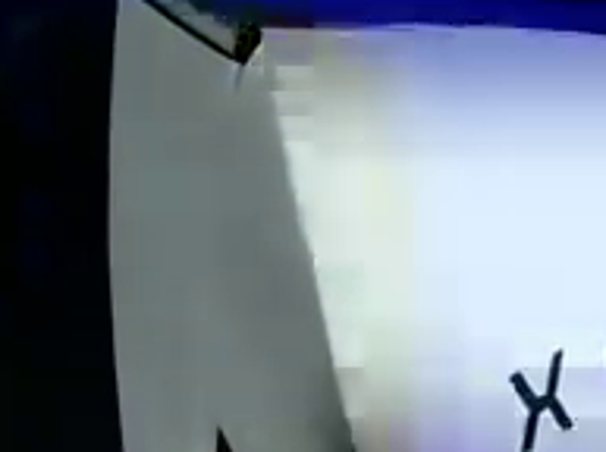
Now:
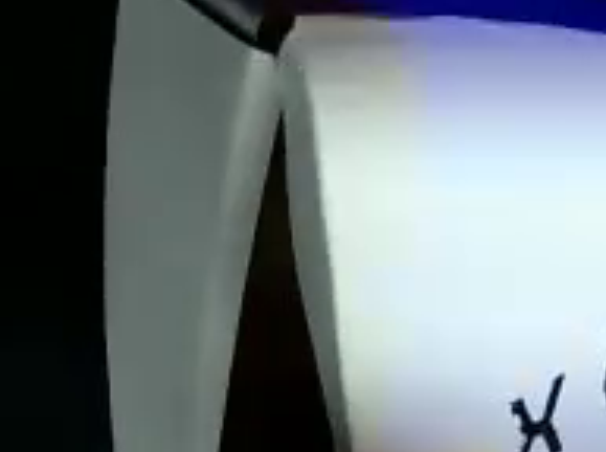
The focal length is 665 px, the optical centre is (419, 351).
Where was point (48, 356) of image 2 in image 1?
[51, 327]
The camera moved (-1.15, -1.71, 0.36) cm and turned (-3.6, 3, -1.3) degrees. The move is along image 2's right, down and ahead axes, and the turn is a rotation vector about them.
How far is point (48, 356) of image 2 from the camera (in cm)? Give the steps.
In image 1: (51, 327)
Lens distortion: too large to triangulate
Estimated depth ≈ 12.8 cm
